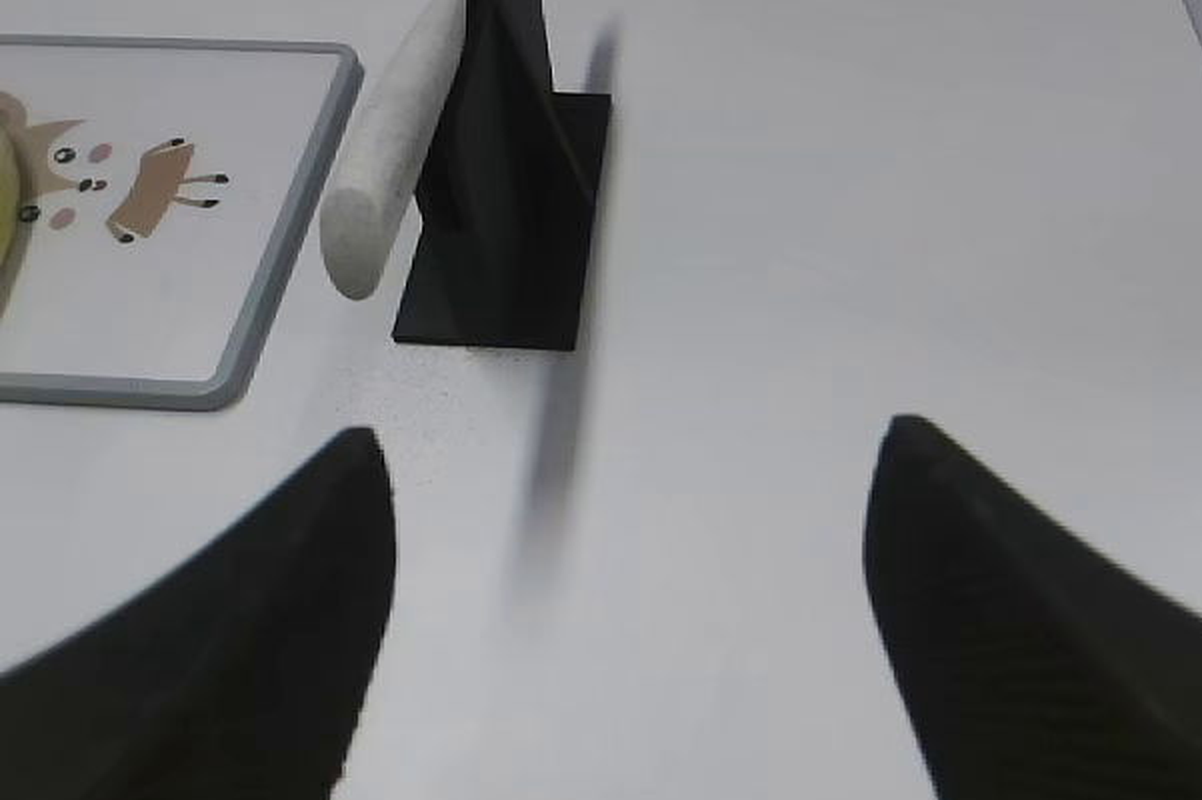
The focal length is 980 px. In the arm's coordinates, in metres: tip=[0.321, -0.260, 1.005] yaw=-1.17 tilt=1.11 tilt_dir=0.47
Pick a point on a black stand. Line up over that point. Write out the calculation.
Black stand: pixel (501, 195)
Spot straight below the gripper: below the picture
Offset right in the picture ≈ -0.071 m
Offset up in the picture ≈ 0.221 m
Picture right, in the arm's axes = (cos(yaw), sin(yaw)) = (cos(-1.17), sin(-1.17)) = (0.390, -0.921)
Picture up, in the arm's axes = (-sin(yaw), cos(yaw)) = (0.921, 0.390)
Move = offset right · picture right + offset up · picture up = -0.071 · (0.390, -0.921) + 0.221 · (0.921, 0.390) = (0.176, 0.152) m
Target = tip + move = (0.321, -0.260) + (0.176, 0.152) = (0.497, -0.108) m
Distance to move = √(0.176² + 0.152²) = 0.233 m
Lined up before moving (within 0.02 m)? 0.233 ≥ 0.02, so no
